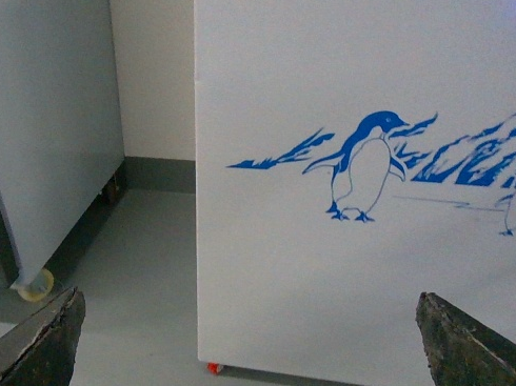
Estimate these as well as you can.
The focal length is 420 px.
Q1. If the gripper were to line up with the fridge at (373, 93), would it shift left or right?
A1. Right.

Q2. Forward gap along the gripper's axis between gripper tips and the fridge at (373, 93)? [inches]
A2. Approximately 11.6 inches.

